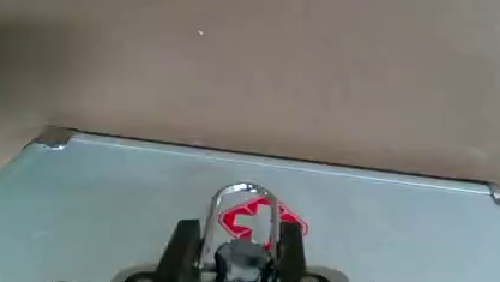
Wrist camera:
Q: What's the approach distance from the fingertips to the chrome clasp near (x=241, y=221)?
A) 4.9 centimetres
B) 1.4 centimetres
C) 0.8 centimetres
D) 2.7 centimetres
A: D)
